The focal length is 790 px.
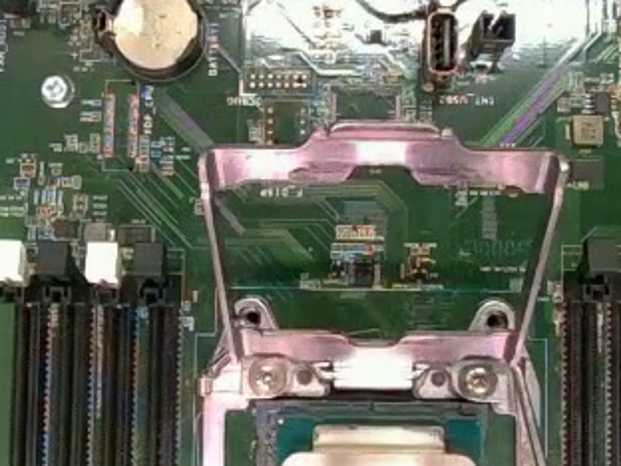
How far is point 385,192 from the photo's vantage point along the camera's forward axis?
0.182 m

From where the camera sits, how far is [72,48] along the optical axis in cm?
18.7

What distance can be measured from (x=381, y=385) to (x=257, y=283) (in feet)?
0.118

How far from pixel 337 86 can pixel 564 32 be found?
0.055 m

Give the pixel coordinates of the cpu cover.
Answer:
[381, 156]

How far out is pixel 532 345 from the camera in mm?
178

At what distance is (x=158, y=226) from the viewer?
184 millimetres

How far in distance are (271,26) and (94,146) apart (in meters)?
0.050

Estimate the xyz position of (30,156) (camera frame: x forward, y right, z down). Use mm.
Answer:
(186, -65, -18)

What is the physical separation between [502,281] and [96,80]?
105 millimetres

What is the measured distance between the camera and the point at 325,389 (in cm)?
17.5

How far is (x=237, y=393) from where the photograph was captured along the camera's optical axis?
17.8cm

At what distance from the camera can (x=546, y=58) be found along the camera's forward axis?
0.182m

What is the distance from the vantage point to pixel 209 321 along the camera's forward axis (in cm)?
18.2

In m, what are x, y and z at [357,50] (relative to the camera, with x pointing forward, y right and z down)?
(0.184, 0.011, -0.043)
